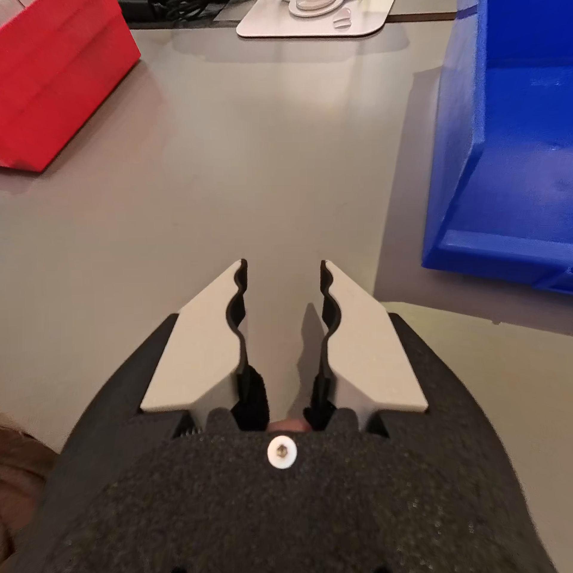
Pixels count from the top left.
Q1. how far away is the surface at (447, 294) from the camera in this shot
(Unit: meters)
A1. 0.175 m from the camera.

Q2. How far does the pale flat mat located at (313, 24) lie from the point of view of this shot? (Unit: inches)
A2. Estimated at 13.7 in.

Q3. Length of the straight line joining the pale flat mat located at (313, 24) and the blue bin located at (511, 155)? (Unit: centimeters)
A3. ~33.8 cm

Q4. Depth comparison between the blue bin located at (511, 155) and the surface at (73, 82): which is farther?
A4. The surface at (73, 82) is the farther one.

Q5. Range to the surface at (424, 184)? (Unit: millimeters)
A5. The camera is 216 mm from the surface at (424, 184).

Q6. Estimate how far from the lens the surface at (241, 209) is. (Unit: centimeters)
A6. The surface at (241, 209) sits about 23.8 cm away.

